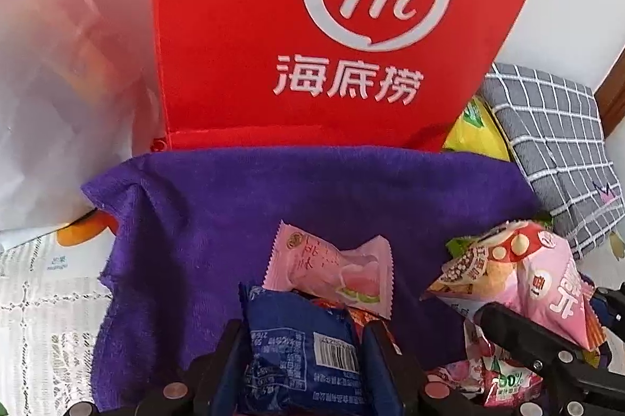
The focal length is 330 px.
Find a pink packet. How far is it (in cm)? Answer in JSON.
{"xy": [356, 278], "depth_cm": 17.7}
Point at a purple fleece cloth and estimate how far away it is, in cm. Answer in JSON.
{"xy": [199, 215], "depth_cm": 20.7}
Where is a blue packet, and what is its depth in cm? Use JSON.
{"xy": [305, 364], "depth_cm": 9.8}
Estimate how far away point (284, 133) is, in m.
0.208
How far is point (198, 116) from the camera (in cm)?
18.1
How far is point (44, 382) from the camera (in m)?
0.132
